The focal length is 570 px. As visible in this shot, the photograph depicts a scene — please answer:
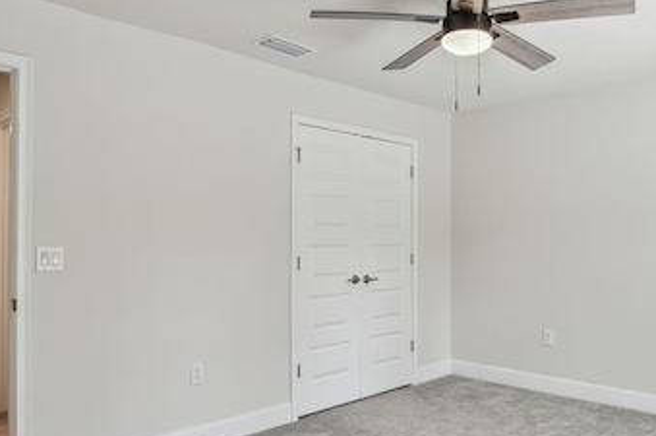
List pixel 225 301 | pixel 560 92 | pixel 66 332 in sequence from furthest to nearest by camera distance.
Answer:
pixel 560 92 → pixel 225 301 → pixel 66 332

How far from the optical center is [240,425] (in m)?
3.76

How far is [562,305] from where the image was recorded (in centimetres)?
448

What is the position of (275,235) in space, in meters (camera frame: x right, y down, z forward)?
(-0.34, 0.13, 4.04)

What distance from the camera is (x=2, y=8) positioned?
2994mm

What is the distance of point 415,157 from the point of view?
5044 millimetres

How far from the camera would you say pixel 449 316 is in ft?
17.5

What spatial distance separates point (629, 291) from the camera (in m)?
4.07

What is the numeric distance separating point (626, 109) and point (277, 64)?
261 centimetres

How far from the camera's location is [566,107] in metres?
4.50

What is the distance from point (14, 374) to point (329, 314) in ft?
6.90

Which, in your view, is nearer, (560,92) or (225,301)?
(225,301)

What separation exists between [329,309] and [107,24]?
2.39 meters

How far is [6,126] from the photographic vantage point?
15.0 feet

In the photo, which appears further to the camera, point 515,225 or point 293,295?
point 515,225

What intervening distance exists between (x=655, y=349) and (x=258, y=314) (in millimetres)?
2889

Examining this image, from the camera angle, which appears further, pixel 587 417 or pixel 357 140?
pixel 357 140

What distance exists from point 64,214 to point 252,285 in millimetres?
1236

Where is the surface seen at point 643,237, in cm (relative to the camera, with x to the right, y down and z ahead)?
(237, 15, 401)

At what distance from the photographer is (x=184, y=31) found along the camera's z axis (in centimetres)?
347

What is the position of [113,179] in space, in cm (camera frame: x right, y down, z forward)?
(-116, -21, 331)

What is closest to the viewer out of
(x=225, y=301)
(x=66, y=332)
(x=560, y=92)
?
(x=66, y=332)

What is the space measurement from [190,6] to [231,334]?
197cm
